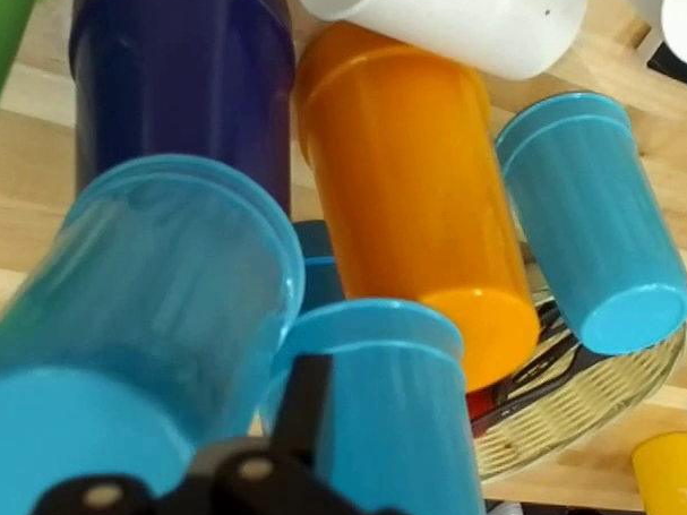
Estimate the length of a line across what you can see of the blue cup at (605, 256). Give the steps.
Actual size ≈ 13.2 cm
Edge pixels: (547, 98), (640, 349)
Size in pixels = √((640 − 547)² + (349 − 98)²) = 268 px
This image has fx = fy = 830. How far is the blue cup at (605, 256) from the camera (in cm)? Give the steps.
Distance = focal length × actual size ÷ size in pixels = 830 × 13.2 ÷ 268 = 40.9 cm
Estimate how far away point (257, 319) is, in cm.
20.3
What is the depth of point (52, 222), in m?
0.41
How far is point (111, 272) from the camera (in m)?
0.18
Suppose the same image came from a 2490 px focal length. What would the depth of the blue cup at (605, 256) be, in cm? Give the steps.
Distance = focal length × actual size ÷ size in pixels = 2490 × 13.2 ÷ 268 = 122.6 cm
